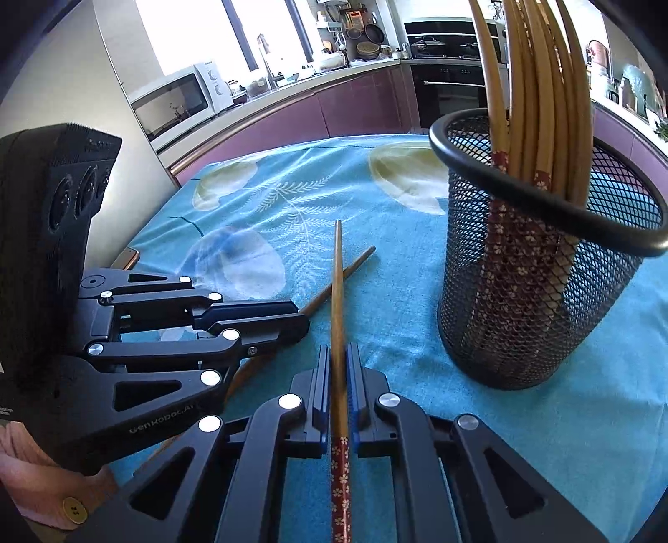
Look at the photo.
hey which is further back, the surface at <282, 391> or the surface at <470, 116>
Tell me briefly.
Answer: Farther: the surface at <282, 391>
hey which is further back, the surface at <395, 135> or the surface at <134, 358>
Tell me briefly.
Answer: Farther: the surface at <395, 135>
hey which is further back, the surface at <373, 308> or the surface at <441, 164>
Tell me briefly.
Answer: Farther: the surface at <441, 164>
